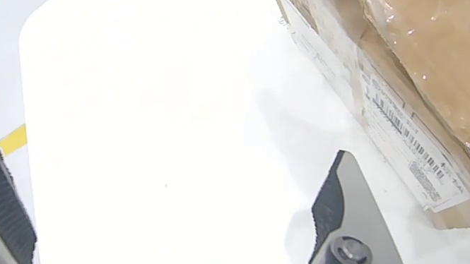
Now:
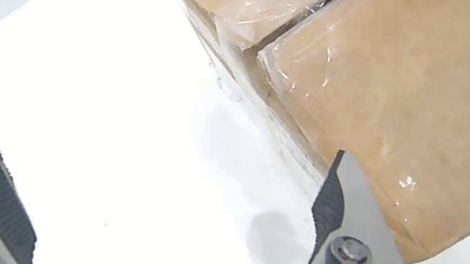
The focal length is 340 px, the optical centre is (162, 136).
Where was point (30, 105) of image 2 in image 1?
[92, 68]
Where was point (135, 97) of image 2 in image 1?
[199, 58]
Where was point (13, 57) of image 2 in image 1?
[76, 21]
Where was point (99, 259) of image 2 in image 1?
[158, 219]
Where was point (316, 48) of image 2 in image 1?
out of view
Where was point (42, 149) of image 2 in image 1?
[104, 111]
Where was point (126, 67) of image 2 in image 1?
[190, 27]
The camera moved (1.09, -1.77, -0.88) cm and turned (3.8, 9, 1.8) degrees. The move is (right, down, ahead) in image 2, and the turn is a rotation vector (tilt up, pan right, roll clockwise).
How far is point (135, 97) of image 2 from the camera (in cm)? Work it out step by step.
Match in image 1: (199, 58)
Lens distortion: small
Corrected for the turn = (199, 58) rotated by (-3.8, -9, -1.8) degrees = (143, 81)
Disparity in y = 81 − 97 = -16 px
Pixels from centre = 81 − 136 = -55 px
Depth = (focal length × move down − pixels from centre × move ahead) / disparity = (340 × (-1.77) − (-55) × (-0.88)) / (-16) = (-601.8 − 48.4) / (-16) = -650.2 / (-16) = 40.6 cm
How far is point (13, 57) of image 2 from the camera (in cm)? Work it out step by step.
Match in image 1: (76, 21)
Lens distortion: small
Corrected for the turn = (76, 21) rotated by (-3.8, -9, -1.8) degrees = (15, 44)
Disparity in y = 44 − 57 = -13 px
Pixels from centre = 44 − 136 = -92 px
Depth = (focal length × move down − pixels from centre × move ahead) / disparity = (340 × (-1.77) − (-92) × (-0.88)) / (-13) = (-601.8 − 80.96) / (-13) = -682.76 / (-13) = 52.5 cm
